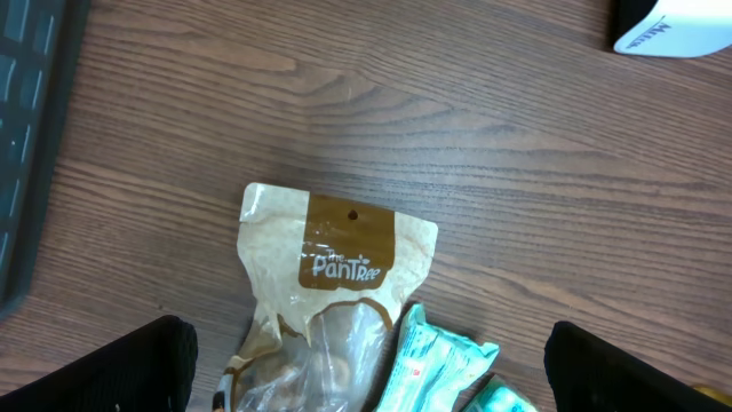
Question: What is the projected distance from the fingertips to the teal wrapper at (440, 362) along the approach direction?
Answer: 5.0 inches

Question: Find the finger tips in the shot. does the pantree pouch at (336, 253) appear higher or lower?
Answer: higher

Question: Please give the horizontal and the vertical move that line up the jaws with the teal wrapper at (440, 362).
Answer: 2.2 inches right, 6.1 inches down

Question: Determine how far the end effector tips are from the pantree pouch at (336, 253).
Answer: 6.3 inches

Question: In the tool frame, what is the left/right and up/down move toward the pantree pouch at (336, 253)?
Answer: 0.8 inches left, 2.7 inches down

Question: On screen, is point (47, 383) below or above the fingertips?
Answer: below

